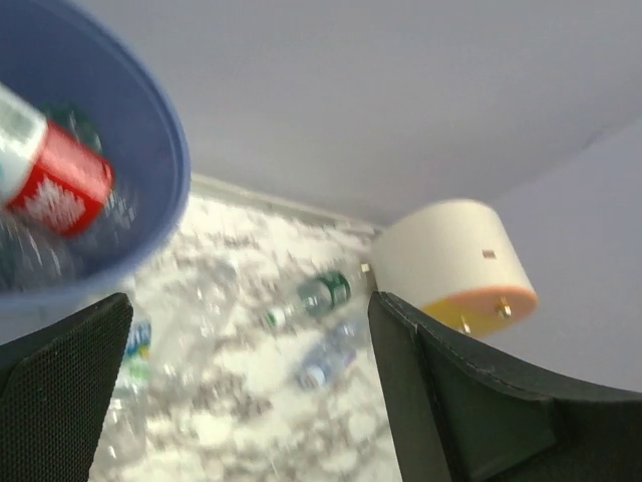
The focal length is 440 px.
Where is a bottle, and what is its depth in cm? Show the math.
Position in the image: (326, 290)
Edge pixels: (308, 278), (326, 314)
Size in pixels = sqrt((326 - 308)^2 + (314 - 278)^2) = 40 px
Physical size ≈ 6.3 cm
Distance = focal length * physical size / size in pixels = 440 * 6.3 / 40 = 69.3 cm
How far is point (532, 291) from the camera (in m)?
0.671
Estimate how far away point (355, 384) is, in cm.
71.1
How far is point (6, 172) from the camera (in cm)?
24.3
